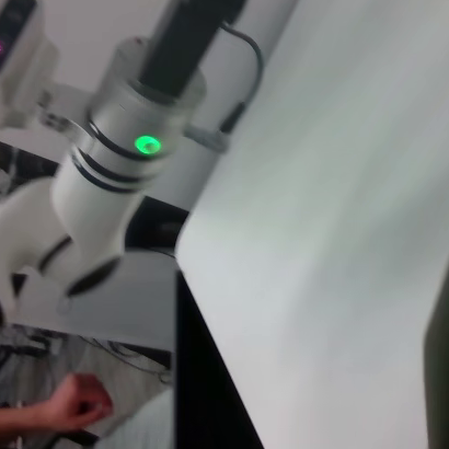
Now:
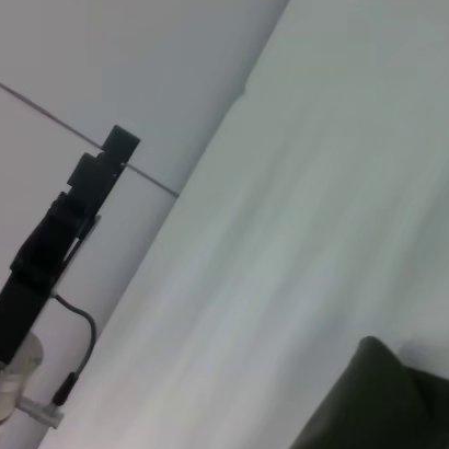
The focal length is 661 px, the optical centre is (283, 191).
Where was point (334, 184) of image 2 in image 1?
out of view
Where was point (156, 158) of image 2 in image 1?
out of view
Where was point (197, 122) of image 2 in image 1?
out of view
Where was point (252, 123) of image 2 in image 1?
out of view
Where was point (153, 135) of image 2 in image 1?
out of view
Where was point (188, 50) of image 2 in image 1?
out of view
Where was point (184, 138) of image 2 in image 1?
out of view
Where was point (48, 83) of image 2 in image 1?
out of view
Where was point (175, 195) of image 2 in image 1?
out of view
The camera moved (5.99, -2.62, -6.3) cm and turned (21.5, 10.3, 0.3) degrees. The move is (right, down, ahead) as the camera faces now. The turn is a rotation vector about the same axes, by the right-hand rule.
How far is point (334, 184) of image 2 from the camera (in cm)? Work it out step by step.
In image 1: out of view, so can't triangulate
Depth by eye ≈ 57.2 cm
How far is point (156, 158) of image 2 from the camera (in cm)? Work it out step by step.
In image 1: out of view, so can't triangulate
Depth by eye ≈ 85.9 cm
